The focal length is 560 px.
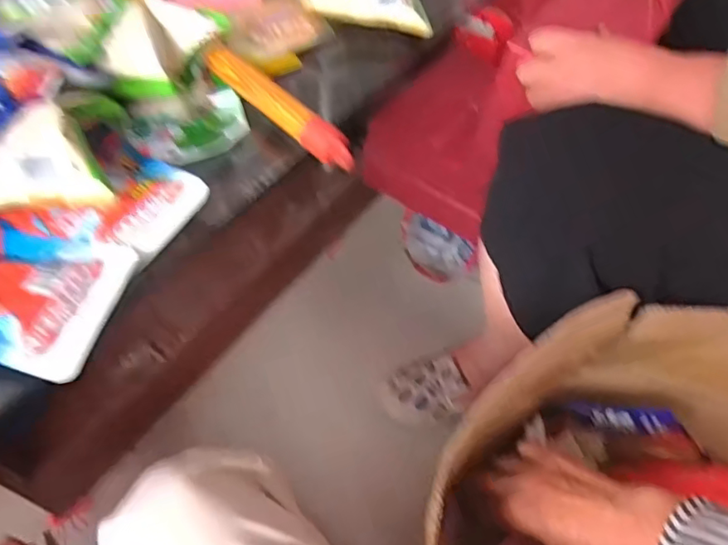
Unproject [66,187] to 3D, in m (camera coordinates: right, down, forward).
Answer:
(-0.192, -0.055, 0.365)

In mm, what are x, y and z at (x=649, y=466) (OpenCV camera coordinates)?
(332, 226, 656)

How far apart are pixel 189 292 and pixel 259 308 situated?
0.382 feet

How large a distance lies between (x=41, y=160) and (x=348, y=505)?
609 millimetres

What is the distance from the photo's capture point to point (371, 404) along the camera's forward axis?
2.759ft

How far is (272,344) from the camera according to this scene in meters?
0.868

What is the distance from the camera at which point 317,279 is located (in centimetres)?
90.7

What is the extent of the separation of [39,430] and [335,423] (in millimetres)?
384

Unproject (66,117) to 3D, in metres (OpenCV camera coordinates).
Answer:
(-0.193, -0.101, 0.366)

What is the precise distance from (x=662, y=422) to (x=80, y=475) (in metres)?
0.680

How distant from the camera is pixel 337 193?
90.3cm

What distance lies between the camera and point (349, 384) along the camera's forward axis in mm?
855

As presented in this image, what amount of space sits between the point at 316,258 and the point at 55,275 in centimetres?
56.3

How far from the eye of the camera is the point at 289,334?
875 mm

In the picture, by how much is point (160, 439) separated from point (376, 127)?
0.531m

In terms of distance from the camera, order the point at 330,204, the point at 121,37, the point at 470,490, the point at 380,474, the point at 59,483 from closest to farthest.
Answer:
the point at 121,37 < the point at 470,490 < the point at 59,483 < the point at 380,474 < the point at 330,204

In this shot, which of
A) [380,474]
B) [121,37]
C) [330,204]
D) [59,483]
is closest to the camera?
[121,37]

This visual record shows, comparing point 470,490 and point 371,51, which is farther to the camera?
point 371,51

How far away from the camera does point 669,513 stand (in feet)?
1.221

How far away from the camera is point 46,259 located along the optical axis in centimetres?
37.8

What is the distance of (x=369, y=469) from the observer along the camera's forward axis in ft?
2.629

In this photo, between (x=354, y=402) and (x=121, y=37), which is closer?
(x=121, y=37)

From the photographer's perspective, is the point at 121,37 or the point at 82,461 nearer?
the point at 121,37
